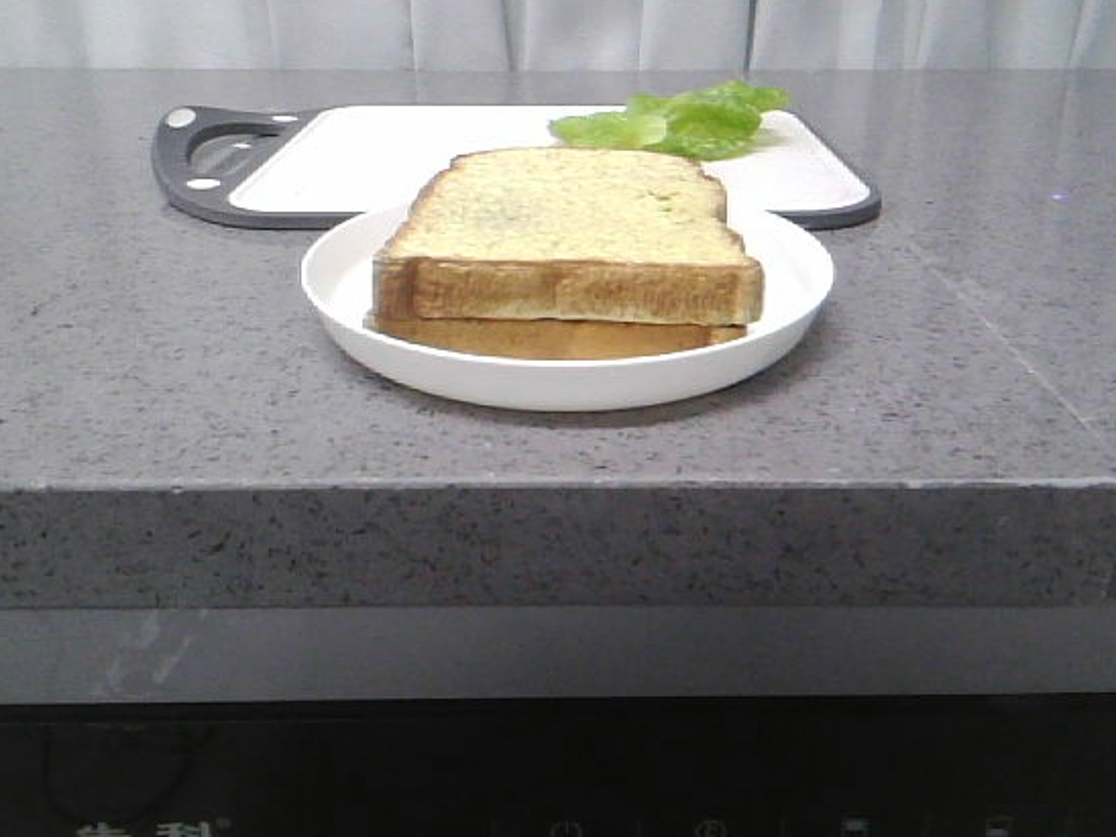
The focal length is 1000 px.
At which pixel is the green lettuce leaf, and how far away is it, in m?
(703, 123), 0.545 m
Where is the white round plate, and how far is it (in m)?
(345, 263), 0.378 m
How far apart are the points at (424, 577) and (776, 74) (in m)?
0.680
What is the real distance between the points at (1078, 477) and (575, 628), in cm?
14.6
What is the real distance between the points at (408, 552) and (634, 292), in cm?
9.7
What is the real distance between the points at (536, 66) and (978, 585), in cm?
66.4
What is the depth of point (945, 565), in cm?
26.9
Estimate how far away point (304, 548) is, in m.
0.266
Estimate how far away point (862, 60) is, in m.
0.852
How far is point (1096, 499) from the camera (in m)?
0.261
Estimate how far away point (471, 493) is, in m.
0.260
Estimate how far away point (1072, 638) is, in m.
0.306
